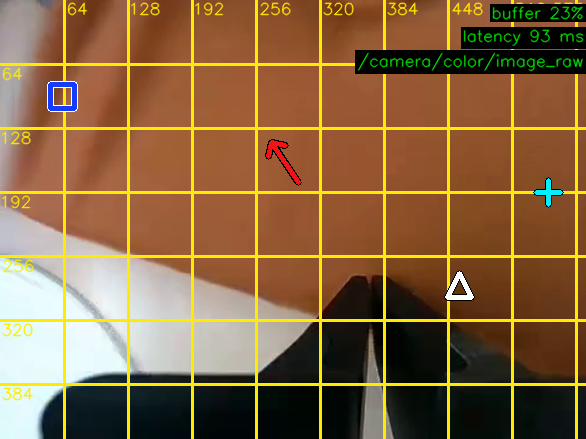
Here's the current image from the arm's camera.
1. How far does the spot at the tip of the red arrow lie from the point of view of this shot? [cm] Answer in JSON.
{"value_cm": 13.7}
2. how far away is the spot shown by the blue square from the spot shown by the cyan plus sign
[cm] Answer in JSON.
{"value_cm": 21.5}
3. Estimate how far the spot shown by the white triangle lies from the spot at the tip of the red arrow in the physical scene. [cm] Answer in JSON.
{"value_cm": 7.7}
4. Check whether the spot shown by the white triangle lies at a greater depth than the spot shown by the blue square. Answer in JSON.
{"value": false}
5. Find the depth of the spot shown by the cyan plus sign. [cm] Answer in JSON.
{"value_cm": 8.8}
